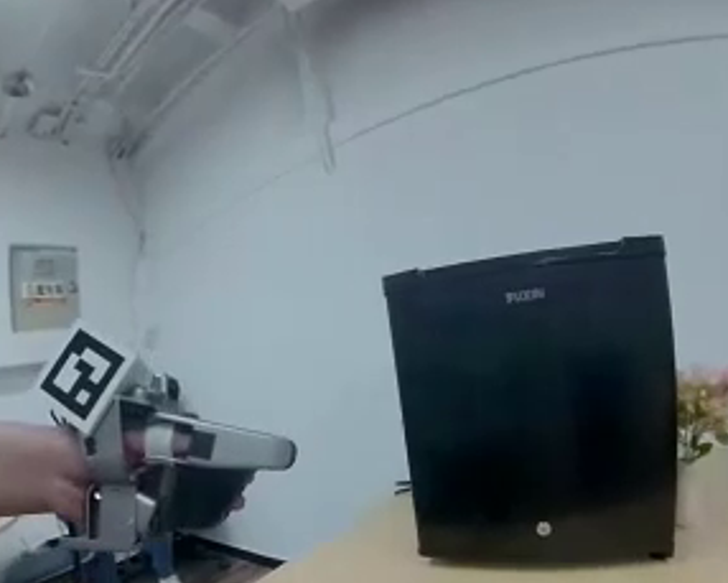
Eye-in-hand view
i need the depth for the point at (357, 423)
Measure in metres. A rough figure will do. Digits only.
1.56

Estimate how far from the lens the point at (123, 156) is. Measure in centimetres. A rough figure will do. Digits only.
283

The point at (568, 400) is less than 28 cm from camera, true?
no

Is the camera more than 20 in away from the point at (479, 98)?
yes

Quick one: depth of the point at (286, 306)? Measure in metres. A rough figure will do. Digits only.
1.85

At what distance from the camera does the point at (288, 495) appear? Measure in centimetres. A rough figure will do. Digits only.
174

